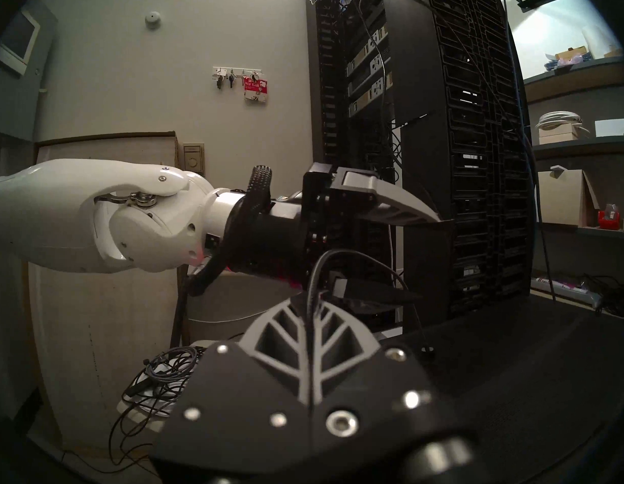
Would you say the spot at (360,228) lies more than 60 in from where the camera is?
Nope.
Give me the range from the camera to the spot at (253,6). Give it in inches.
38.2 in.
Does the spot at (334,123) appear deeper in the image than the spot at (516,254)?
Yep.
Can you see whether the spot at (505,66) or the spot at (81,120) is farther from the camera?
The spot at (81,120).
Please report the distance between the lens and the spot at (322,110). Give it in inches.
39.4 in.
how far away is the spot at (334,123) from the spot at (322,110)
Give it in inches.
3.0 in.
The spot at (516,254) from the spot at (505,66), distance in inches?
17.7 in.
